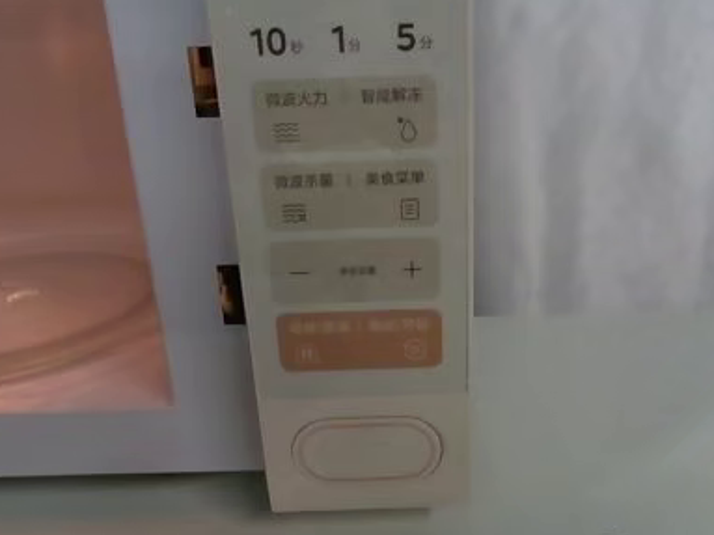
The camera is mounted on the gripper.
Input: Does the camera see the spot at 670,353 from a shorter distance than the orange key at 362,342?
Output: Nope.
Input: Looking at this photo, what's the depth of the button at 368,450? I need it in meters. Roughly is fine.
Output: 0.28 m.
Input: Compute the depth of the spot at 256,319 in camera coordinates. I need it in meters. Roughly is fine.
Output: 0.26 m.
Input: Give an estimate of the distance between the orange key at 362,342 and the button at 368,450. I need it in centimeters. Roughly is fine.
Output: 5 cm.
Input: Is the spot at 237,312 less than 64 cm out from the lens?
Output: Yep.
